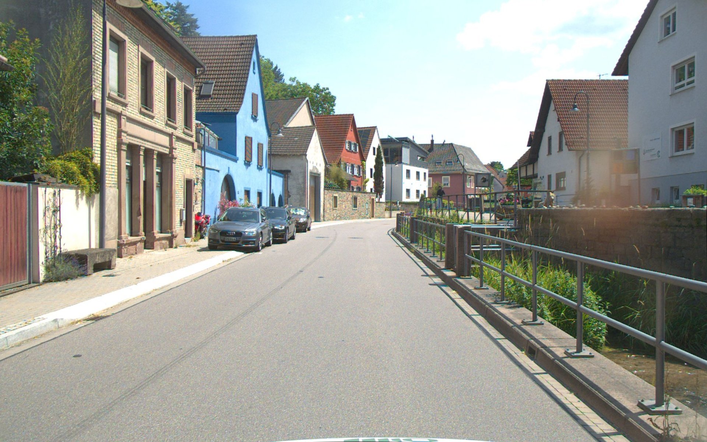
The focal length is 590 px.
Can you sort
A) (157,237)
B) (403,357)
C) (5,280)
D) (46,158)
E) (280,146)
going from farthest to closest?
(280,146), (157,237), (46,158), (5,280), (403,357)

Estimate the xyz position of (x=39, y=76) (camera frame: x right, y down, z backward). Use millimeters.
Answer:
(-7925, -3334, -14749)

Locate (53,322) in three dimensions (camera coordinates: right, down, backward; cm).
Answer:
(-399, 131, -775)

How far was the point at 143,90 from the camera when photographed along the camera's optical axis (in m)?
19.3

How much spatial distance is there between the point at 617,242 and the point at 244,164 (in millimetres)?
27197

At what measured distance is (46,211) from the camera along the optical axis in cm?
1221

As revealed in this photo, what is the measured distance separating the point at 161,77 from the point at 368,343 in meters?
15.6

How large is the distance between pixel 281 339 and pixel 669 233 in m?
6.98

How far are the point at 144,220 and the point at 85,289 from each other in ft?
26.6

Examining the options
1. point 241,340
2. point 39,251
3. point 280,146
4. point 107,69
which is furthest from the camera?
point 280,146

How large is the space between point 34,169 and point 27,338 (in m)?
9.16

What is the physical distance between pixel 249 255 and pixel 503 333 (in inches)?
501

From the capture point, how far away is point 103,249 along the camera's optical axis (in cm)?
1473

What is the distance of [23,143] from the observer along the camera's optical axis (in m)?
14.1

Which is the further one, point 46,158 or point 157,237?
point 157,237

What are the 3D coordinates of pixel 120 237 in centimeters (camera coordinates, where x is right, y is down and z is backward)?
(-666, 54, -1661)

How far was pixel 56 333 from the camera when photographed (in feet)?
24.8

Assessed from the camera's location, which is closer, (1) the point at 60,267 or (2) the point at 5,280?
(2) the point at 5,280

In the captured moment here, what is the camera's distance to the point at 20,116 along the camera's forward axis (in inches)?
523

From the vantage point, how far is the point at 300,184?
5010 cm

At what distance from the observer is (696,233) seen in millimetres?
9771

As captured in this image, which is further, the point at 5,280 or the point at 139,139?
the point at 139,139

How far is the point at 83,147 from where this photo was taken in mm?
14899
